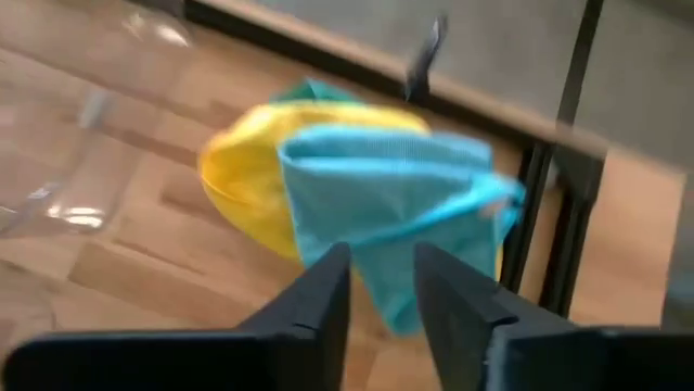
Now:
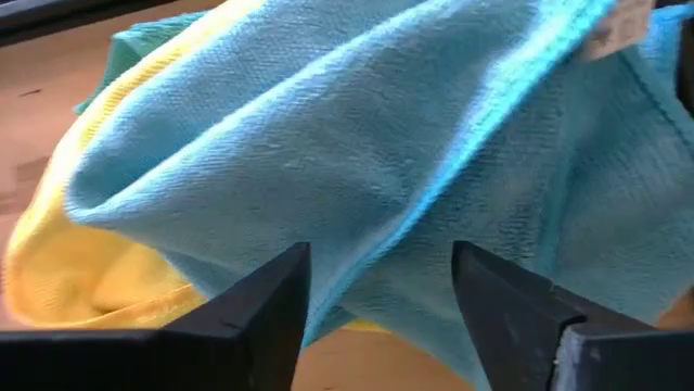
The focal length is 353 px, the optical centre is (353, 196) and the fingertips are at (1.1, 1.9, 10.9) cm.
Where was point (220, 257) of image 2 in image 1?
[316, 203]
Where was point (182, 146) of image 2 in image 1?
[340, 157]
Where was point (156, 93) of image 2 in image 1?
[344, 135]
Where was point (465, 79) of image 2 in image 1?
[442, 196]
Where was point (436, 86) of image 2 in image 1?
[434, 193]
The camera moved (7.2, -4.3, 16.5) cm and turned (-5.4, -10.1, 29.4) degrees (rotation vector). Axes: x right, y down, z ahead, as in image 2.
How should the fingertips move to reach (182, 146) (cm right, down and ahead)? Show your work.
Match in image 1: (340, 157)
Lens distortion: small
Corrected for the turn = (340, 157) rotated by (5.4, 10.1, -29.4) degrees = (374, 120)
Shift in x = 374 - 182 = 192 px
Pixels from centre = 374 - 353 = 21 px
Depth = (focal length · move right - pixels from centre · move ahead) / shift = (353 · 7.2 - 21 · 16.5) / 192 = (2541.6 - 346.5) / 192 = 2195.1 / 192 = 11.4 cm
Right of the camera = (x - centre x) · depth / focal length = (182 - 353) · 11.4 / 353 = -5.5 cm
Down from the camera = (y - centre y) · depth / focal length = (146 - 196) · 11.4 / 353 = -1.6 cm
From the fingertips = (right, down, depth) - fingertips = (-5.5, -1.6, 11.4) - (1.1, 1.9, 10.9) = (-6.6, -3.5, 0.5) cm
Between the fingers? no
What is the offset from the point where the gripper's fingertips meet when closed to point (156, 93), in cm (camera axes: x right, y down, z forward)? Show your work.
Match in image 1: (344, 135)
Lens distortion: small
Corrected for the turn = (344, 135) rotated by (5.4, 10.1, -29.4) degrees = (366, 98)
Shift in x = 366 - 156 = 210 px
Pixels from centre = 366 - 353 = 13 px
Depth = (focal length · move right - pixels from centre · move ahead) / shift = (353 · 7.2 - 13 · 16.5) / 210 = (2541.6 - 214.5) / 210 = 2327.1 / 210 = 11.1 cm
Right of the camera = (x - centre x) · depth / focal length = (156 - 353) · 11.1 / 353 = -6.2 cm
Down from the camera = (y - centre y) · depth / focal length = (93 - 196) · 11.1 / 353 = -3.2 cm
From the fingertips = (right, down, depth) - fingertips = (-6.2, -3.2, 11.1) - (1.1, 1.9, 10.9) = (-7.3, -5.1, 0.2) cm
Between the fingers? no
